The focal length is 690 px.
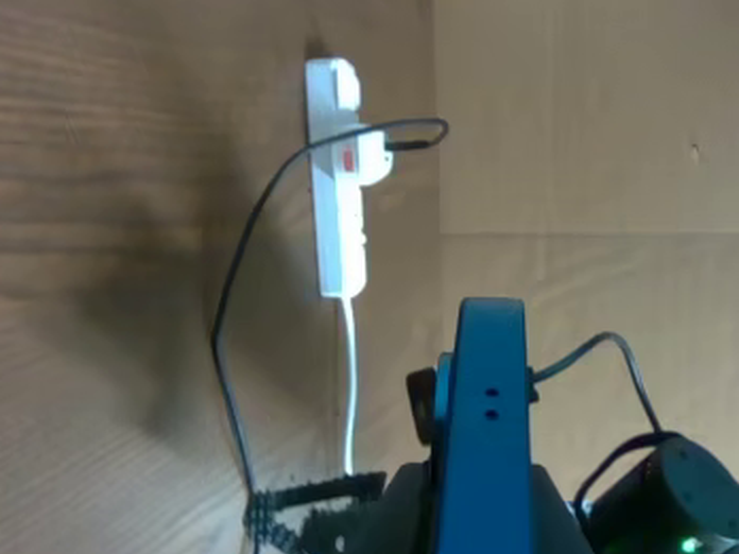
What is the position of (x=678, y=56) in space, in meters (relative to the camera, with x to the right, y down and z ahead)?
(0.403, -0.289, 0.842)

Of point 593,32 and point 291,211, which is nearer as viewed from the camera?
point 291,211

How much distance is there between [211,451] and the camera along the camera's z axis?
47.0 centimetres

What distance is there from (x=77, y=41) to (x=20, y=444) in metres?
0.190

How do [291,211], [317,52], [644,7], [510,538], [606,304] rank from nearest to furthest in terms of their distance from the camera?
[510,538], [291,211], [317,52], [644,7], [606,304]

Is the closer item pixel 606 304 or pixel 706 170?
pixel 706 170

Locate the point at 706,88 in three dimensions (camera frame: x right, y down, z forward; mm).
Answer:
(437, -246, 835)

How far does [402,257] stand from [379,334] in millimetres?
115

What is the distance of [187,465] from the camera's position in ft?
1.471

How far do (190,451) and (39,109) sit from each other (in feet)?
0.722

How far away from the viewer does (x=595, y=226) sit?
3.021ft

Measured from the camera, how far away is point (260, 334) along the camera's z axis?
0.530 meters

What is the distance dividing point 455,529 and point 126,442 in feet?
1.165

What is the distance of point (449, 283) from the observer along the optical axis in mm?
1020

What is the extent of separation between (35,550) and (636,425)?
0.808 metres

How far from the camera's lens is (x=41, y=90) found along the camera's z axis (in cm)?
33.6

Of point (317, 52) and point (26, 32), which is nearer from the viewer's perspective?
point (26, 32)

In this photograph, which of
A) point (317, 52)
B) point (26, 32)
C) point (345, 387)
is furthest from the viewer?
point (345, 387)

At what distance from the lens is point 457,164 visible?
3.238 ft

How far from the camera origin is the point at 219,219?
1.562 feet

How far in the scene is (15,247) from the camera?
1.070 feet

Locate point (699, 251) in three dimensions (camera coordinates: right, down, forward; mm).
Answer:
(443, -34, 870)

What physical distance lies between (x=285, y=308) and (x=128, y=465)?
0.196 meters
